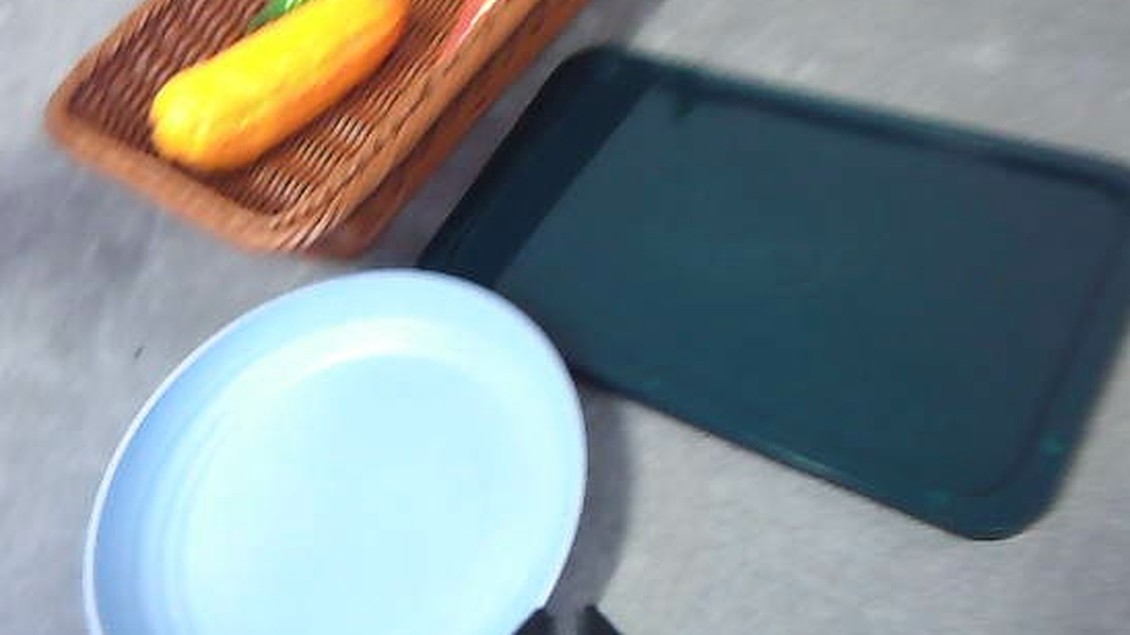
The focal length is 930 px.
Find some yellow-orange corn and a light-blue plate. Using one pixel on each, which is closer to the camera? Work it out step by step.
Yellow-orange corn: pixel (244, 99), depth ≈ 42.5 cm
Light-blue plate: pixel (341, 502), depth ≈ 37.4 cm
Comparison: 37.4 < 42.5
Answer: light-blue plate
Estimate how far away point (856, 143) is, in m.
0.39
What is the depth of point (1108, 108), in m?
0.38
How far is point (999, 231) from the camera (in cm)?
35.7
